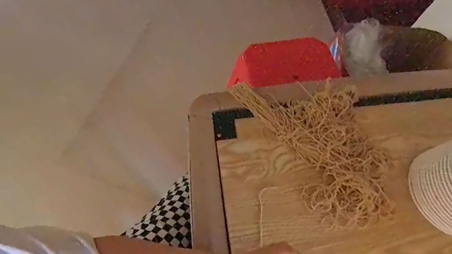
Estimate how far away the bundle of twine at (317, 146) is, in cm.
52.2
